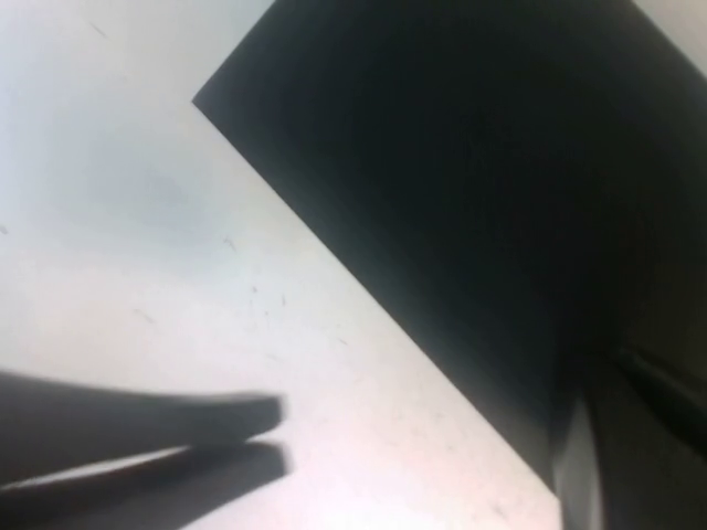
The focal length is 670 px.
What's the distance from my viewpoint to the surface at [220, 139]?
roughly 19.6 cm
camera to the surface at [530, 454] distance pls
roughly 17.9 cm
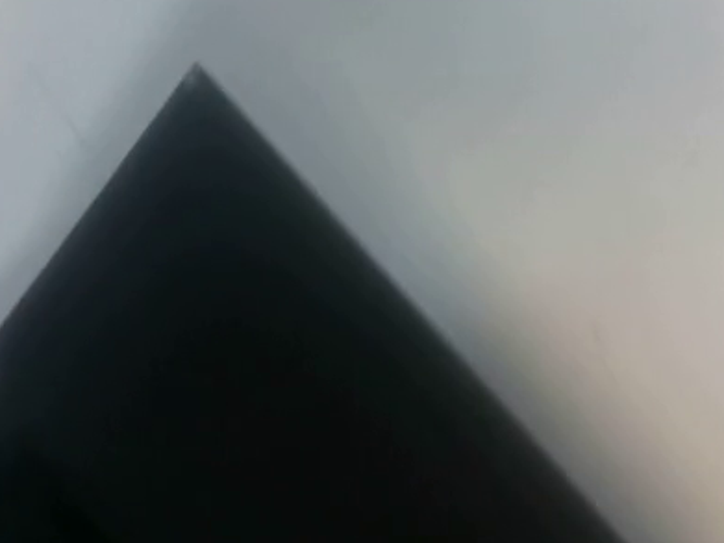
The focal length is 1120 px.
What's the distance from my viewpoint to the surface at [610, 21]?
roughly 22.0 cm
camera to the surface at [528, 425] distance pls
roughly 22.2 cm
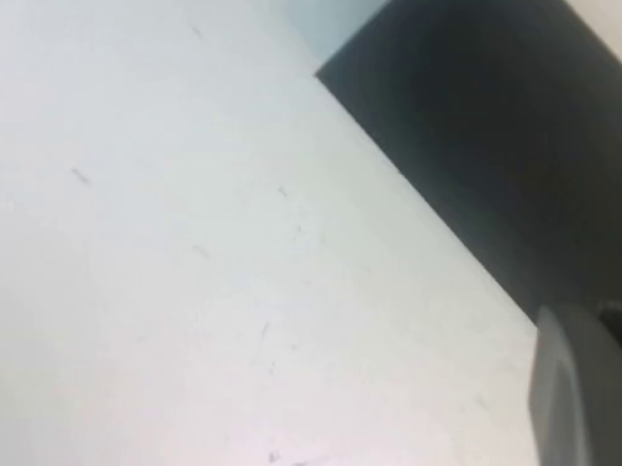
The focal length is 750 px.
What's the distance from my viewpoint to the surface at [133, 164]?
roughly 31.5 cm
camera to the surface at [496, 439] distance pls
roughly 27.9 cm
